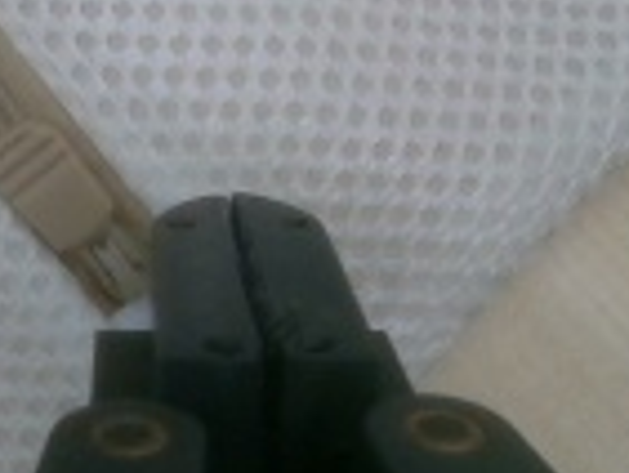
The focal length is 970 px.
From the lens, point (608, 140) is about 13.6 cm away.
The depth at point (430, 6) is 13.7 cm.
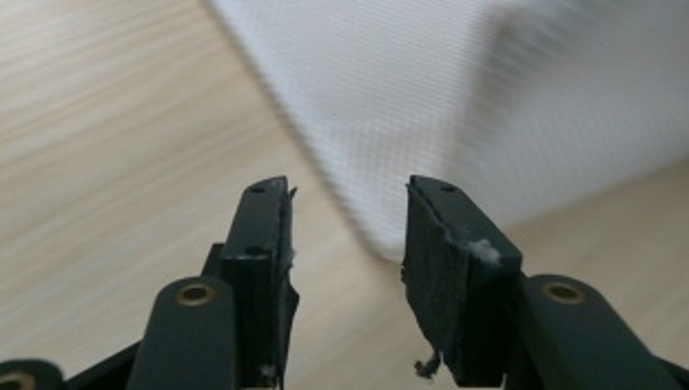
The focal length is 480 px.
From the lens, point (227, 271) is about 7.1 cm away.
The depth at point (404, 136) is 21.0 cm.
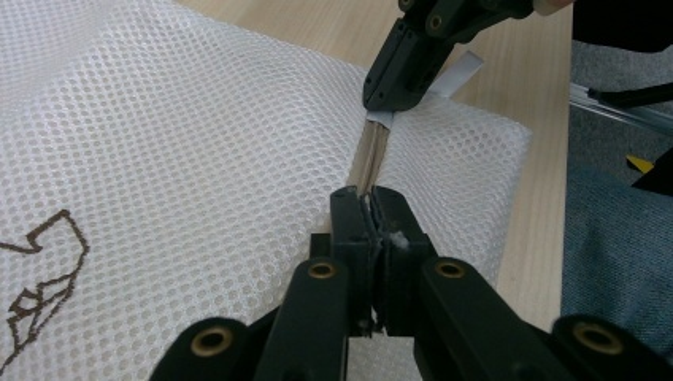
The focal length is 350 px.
From the lens, point (329, 245) is about 8.5 cm away.
The depth at point (224, 24) is 18.3 cm.
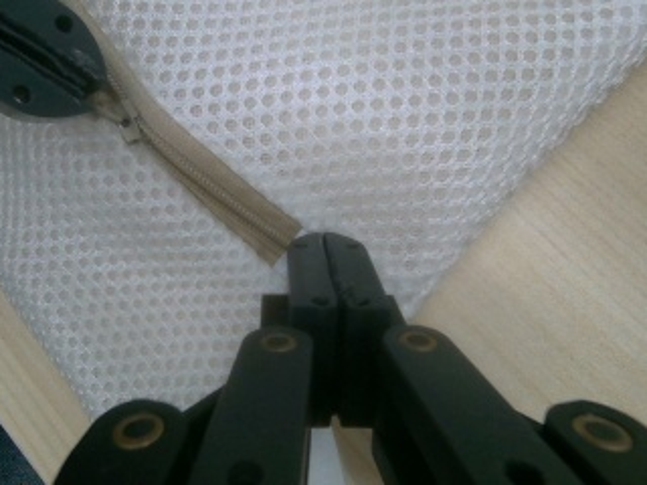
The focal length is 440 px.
From the lens, point (201, 29) is about 11.6 cm away.
The depth at point (344, 378) is 7.0 cm.
